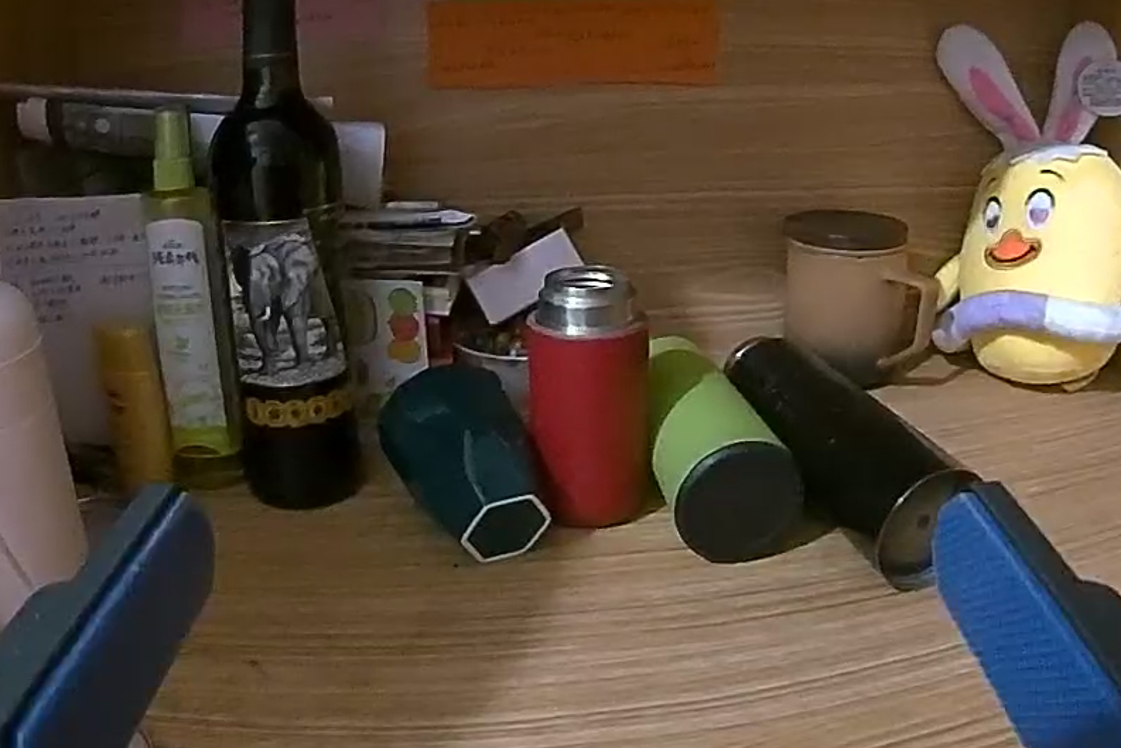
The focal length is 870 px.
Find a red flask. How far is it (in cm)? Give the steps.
Pixel: (587, 403)
Endpoints: (527, 395), (646, 395)
Size in the image = 646 - 527 = 119 px
Real size ≈ 5.9 cm
Depth = focal length * real size / size in the image = 870 * 5.9 / 119 = 43.1 cm
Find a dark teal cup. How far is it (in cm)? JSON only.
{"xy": [464, 457], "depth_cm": 40.3}
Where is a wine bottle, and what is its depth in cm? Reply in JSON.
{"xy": [280, 262], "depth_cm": 41.1}
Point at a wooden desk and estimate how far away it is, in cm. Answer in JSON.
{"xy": [576, 744], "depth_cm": 28.1}
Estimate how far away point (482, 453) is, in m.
0.404
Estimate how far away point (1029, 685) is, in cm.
7.7
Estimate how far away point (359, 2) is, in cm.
57.9
